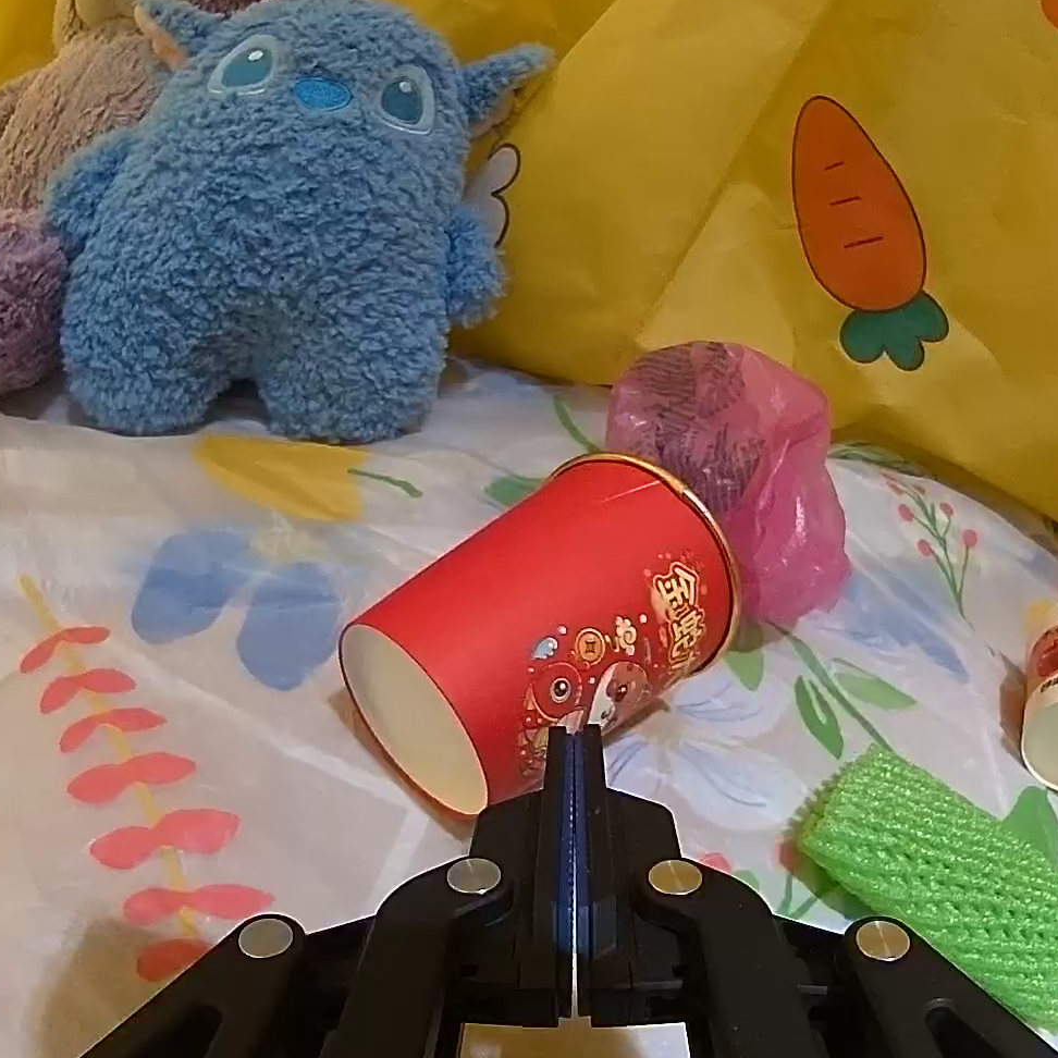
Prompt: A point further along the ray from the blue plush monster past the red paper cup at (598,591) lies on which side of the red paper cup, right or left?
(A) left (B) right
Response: B

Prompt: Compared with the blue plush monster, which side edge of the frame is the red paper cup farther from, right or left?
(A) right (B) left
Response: B

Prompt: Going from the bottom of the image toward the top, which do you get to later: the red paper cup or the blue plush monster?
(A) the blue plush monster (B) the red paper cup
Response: A

